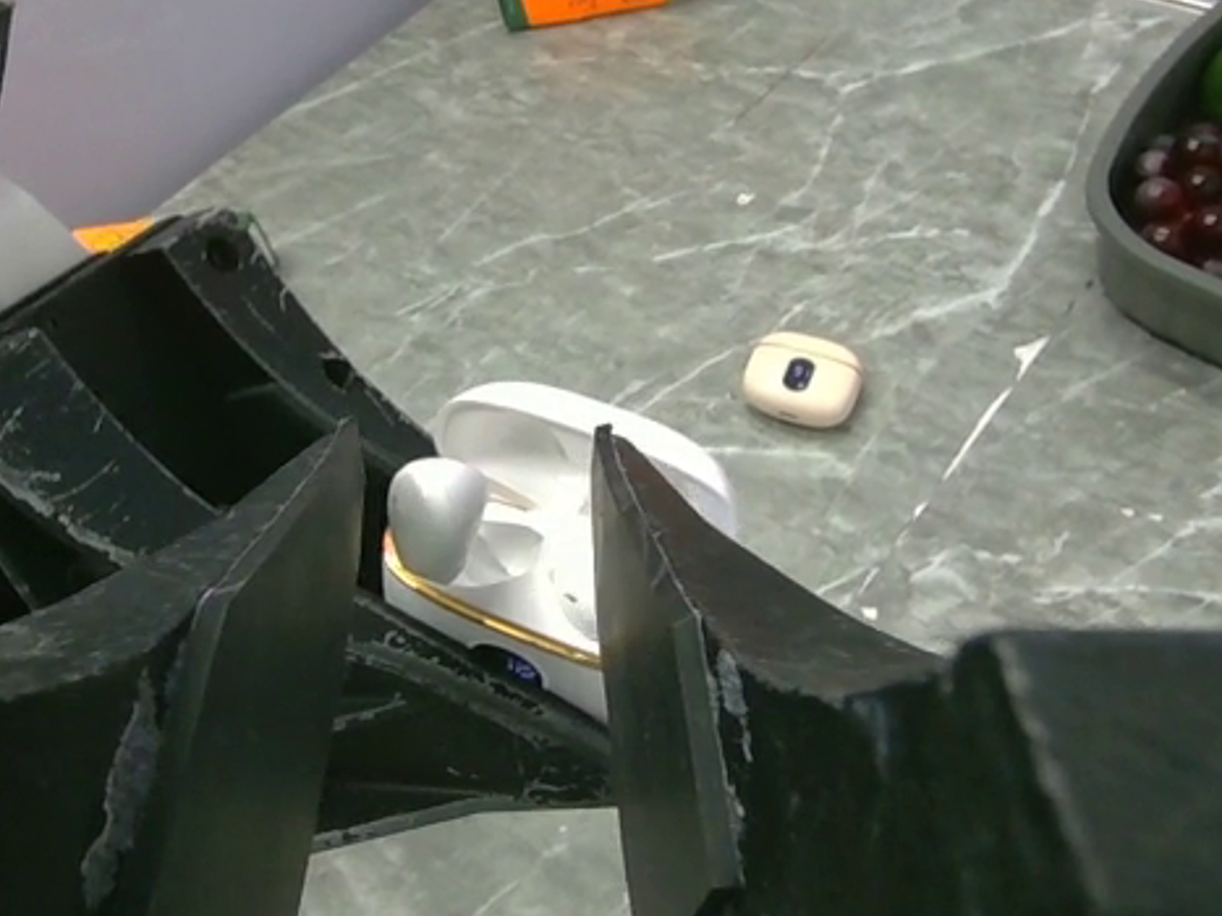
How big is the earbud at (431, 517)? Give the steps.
Real size ≈ 1.8 cm
Endpoints: (414, 571), (450, 462)
Size in the image = √((450 − 414)² + (571 − 462)²) = 115 px
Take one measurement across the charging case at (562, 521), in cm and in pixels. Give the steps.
Real size ≈ 4.5 cm
Endpoints: (494, 666), (617, 408)
Size in the image = √((617 − 494)² + (666 − 408)²) = 286 px
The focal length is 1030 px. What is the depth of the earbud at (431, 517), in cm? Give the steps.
Depth = focal length × real size / size in the image = 1030 × 1.8 / 115 = 16.1 cm
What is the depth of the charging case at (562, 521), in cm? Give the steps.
Depth = focal length × real size / size in the image = 1030 × 4.5 / 286 = 16.2 cm
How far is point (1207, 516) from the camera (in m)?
0.431
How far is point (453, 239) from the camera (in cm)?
62.4
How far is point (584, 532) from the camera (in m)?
0.167
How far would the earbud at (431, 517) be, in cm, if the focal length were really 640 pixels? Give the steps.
Depth = focal length × real size / size in the image = 640 × 1.8 / 115 = 10.0 cm
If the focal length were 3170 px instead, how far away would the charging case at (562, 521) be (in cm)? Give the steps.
Depth = focal length × real size / size in the image = 3170 × 4.5 / 286 = 49.9 cm
